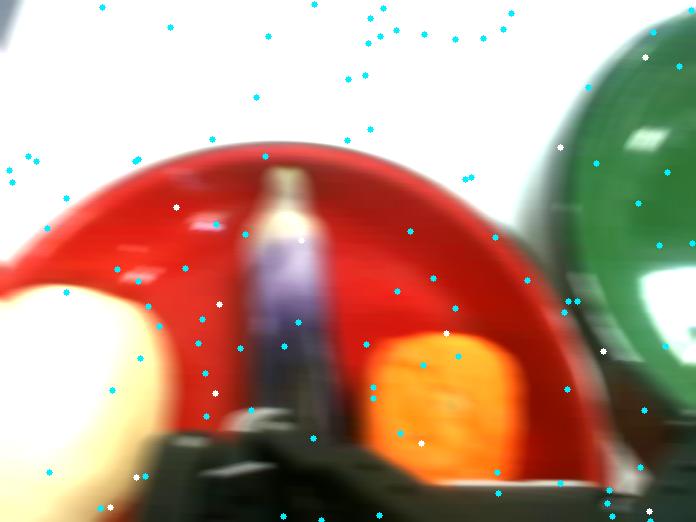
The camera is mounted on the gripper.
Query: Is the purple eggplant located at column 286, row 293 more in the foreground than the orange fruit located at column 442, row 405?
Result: No
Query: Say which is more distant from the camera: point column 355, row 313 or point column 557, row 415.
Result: Point column 355, row 313
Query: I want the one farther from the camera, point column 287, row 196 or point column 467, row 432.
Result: Point column 287, row 196
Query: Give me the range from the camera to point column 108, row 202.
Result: 269 millimetres
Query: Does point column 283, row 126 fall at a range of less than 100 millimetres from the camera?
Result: No
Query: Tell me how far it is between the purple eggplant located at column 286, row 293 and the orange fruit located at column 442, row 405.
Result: 72 millimetres
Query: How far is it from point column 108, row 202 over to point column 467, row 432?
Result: 168 millimetres
